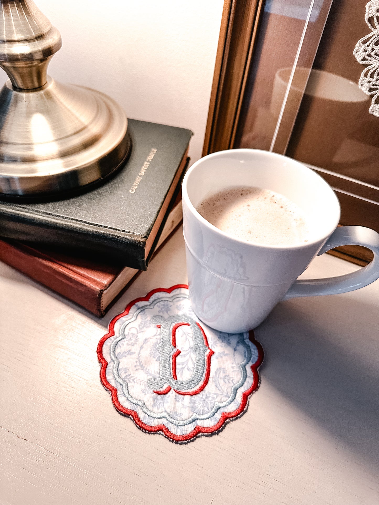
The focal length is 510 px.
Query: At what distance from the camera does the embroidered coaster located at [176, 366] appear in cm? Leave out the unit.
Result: 34
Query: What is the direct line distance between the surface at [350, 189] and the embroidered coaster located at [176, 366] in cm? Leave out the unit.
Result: 18
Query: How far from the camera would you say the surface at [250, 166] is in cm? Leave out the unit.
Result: 35
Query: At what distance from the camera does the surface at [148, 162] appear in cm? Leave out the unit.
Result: 40
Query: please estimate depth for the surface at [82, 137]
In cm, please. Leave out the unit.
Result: 36
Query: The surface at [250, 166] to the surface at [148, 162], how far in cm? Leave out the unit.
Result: 9
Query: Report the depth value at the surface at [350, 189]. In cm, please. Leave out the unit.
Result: 39
